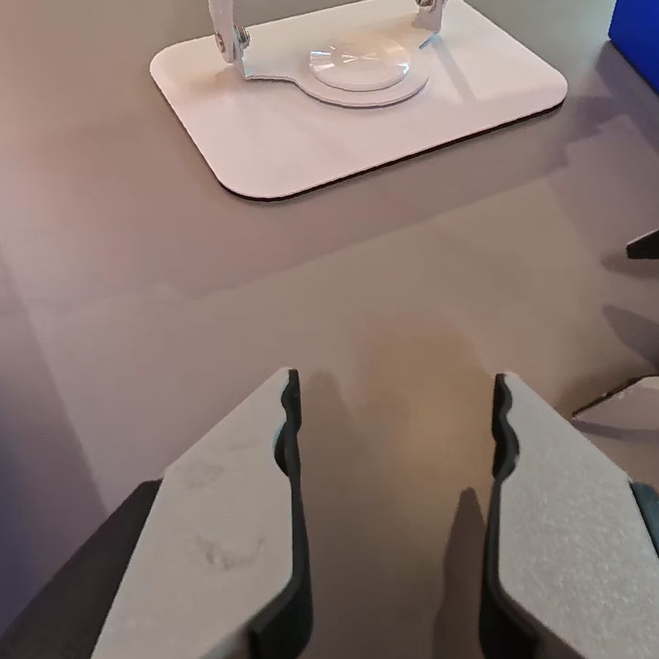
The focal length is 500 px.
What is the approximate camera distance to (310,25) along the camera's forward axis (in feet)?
1.25

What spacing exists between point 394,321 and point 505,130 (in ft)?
0.53

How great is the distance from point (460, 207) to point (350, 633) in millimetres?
209

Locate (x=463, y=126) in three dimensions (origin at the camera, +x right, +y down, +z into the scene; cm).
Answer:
(8.0, -11.2, 30.3)

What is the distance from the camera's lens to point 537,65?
0.34m

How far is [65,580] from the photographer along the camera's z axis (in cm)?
7.3

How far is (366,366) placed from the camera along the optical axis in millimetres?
207

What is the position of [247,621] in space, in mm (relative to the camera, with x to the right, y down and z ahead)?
(-11, 40, 63)

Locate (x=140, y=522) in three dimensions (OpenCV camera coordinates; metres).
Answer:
(-0.031, 0.033, 0.083)

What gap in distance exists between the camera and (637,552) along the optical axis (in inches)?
2.62

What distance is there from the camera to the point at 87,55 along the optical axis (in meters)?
0.38

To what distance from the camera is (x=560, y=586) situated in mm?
63

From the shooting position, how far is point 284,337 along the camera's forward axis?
0.723 feet

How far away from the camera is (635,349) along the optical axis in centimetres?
20.0
